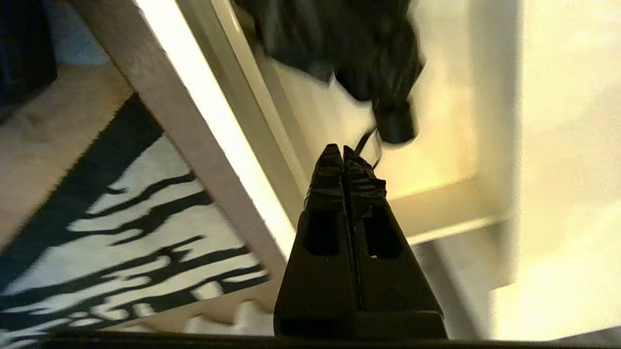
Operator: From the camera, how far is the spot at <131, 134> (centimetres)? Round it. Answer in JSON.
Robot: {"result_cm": 63}
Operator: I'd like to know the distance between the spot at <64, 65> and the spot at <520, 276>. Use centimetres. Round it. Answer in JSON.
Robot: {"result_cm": 74}
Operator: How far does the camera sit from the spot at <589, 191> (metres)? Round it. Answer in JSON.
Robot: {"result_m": 0.21}
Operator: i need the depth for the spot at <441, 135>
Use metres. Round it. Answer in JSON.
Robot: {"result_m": 0.33}
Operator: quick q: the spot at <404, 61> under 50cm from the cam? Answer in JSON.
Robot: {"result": true}
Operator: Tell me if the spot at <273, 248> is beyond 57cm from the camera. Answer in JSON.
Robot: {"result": true}
